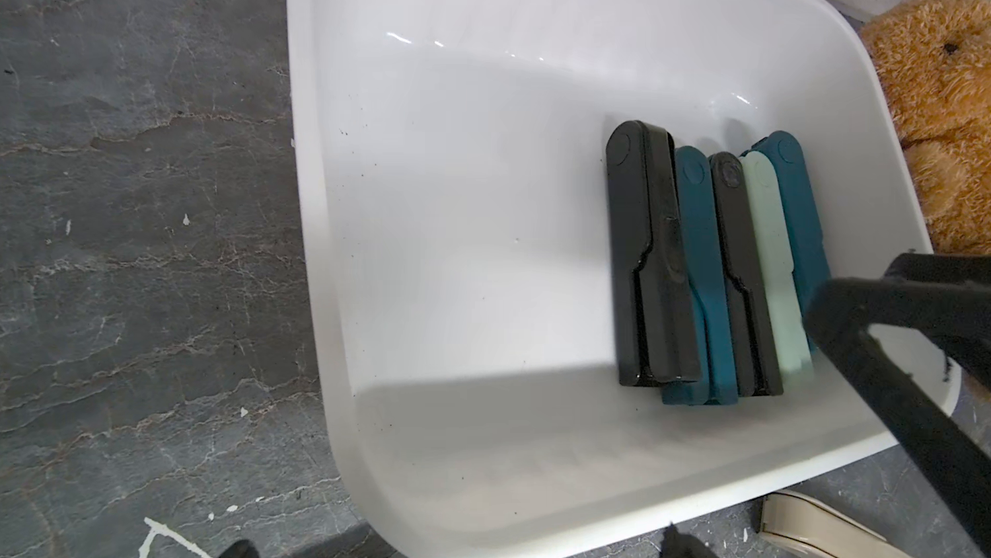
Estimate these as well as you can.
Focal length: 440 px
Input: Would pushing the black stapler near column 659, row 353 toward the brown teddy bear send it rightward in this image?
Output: yes
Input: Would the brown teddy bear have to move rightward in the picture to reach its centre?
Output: no
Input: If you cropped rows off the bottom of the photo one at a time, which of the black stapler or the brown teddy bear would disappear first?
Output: the black stapler
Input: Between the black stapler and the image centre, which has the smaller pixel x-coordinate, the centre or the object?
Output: the centre
